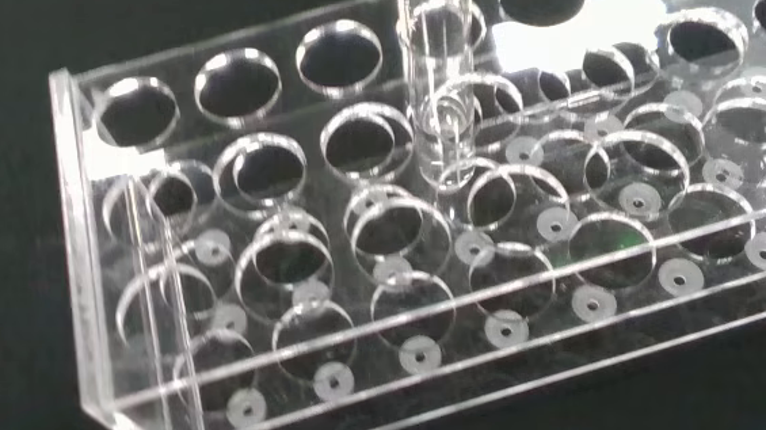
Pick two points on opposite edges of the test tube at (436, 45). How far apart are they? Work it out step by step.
Physical span ≈ 1.5 cm
Edge pixels: (401, 47), (469, 45)
Span in the image = sqrt((469 - 401)^2 + (47 - 45)^2) = 68 px
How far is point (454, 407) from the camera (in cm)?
21.5
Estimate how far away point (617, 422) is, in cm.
20.9
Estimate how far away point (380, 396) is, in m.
0.22
